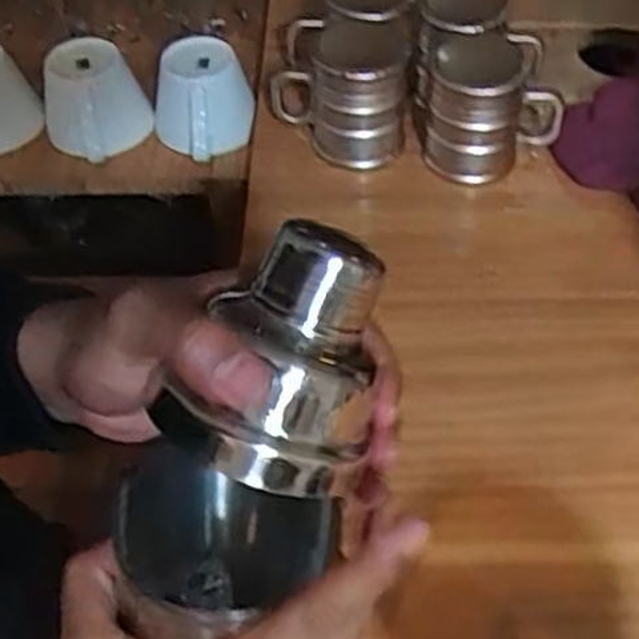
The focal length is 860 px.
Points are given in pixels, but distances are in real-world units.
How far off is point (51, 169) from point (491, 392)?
1.402ft

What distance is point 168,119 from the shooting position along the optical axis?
0.745 meters

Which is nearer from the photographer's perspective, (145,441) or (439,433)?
(145,441)

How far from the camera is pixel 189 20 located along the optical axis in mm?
763

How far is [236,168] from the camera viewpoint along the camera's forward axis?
0.725 meters

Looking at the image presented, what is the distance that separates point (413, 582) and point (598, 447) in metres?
0.144

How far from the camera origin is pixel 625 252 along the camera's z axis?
0.616 meters

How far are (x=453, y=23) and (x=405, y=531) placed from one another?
485 millimetres

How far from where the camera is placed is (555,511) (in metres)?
0.488

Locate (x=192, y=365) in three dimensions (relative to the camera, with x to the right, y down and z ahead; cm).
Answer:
(-3.9, 1.4, 26.8)

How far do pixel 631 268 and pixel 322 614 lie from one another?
0.420 metres

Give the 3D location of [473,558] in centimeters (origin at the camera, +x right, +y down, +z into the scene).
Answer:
(8.6, 13.4, 47.3)

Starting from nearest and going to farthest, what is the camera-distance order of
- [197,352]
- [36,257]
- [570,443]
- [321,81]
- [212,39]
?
[197,352] → [570,443] → [321,81] → [212,39] → [36,257]

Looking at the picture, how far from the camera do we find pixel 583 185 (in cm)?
65.9

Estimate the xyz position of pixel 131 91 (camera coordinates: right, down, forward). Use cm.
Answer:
(-15.6, -19.0, 72.6)

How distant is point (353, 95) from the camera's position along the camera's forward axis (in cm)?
62.9

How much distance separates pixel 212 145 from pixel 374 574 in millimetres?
518

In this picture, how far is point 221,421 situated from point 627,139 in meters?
0.502

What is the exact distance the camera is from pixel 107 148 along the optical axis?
0.730 m

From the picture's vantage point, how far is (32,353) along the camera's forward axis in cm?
33.5

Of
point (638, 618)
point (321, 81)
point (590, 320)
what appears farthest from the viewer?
point (321, 81)

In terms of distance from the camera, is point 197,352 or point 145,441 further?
point 145,441

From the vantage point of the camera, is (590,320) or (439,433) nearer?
(439,433)
